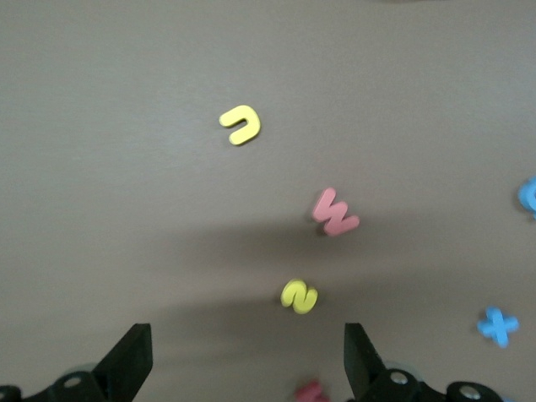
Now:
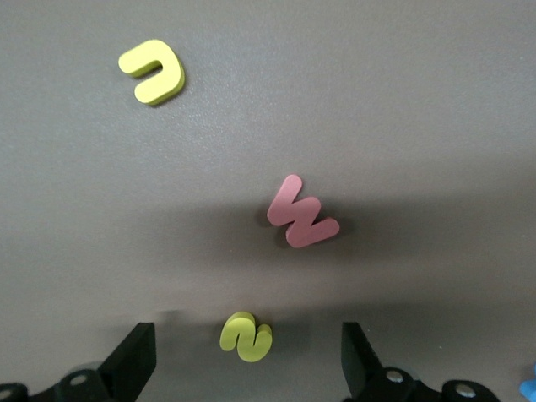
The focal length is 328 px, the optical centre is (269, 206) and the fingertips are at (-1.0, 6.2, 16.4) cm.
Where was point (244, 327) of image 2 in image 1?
[299, 288]
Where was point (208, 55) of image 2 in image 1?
[275, 113]
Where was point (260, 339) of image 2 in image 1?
[309, 296]
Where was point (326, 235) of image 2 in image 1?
[351, 226]
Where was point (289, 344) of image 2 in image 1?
[328, 300]
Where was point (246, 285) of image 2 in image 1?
[298, 261]
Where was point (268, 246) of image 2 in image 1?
[311, 235]
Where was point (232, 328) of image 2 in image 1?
[290, 289]
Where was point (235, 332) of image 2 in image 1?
[293, 291]
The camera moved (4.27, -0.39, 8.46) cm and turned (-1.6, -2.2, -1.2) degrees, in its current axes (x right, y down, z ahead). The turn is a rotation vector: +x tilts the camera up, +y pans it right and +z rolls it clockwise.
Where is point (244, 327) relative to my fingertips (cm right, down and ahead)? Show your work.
In image 1: (299, 288)
Lens distortion: small
Corrected for the turn = (299, 288) rotated by (1.6, 2.2, 1.2) degrees = (310, 279)
Disparity in x = 310 − 244 = 66 px
Pixels from centre = 310 − 269 = 41 px
Depth = (focal length × move right − pixels from centre × move ahead) ÷ disparity = (328 × 4.27 − 41 × 8.46) ÷ 66 = (1400.56 − 346.86) ÷ 66 = 1053.7 ÷ 66 = 16.0 cm
Right of the camera = (x − centre x) × depth ÷ focal length = (244 − 269) × 16.0 ÷ 328 = -1.2 cm
Down from the camera = (y − centre y) × depth ÷ focal length = (327 − 206) × 16.0 ÷ 328 = 5.9 cm
From the fingertips = (right, down, depth) − fingertips = (-1.2, 5.9, 16.0) − (-1.0, 6.2, 16.4) = (-0.2, -0.3, -0.4) cm
Between the fingers? yes
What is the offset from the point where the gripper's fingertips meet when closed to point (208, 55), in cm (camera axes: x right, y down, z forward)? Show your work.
In image 1: (275, 113)
Lens distortion: small
Corrected for the turn = (275, 113) rotated by (1.6, 2.2, 1.2) degrees = (290, 103)
Disparity in x = 290 − 208 = 82 px
Pixels from centre = 290 − 269 = 21 px
Depth = (focal length × move right − pixels from centre × move ahead) ÷ disparity = (328 × 4.27 − 21 × 8.46) ÷ 82 = (1400.56 − 177.66) ÷ 82 = 1222.9 ÷ 82 = 14.9 cm
Right of the camera = (x − centre x) × depth ÷ focal length = (208 − 269) × 14.9 ÷ 328 = -2.8 cm
Down from the camera = (y − centre y) × depth ÷ focal length = (55 − 206) × 14.9 ÷ 328 = -6.9 cm
From the fingertips = (right, down, depth) − fingertips = (-2.8, -6.9, 14.9) − (-1.0, 6.2, 16.4) = (-1.8, -13.1, -1.5) cm
Between the fingers? no
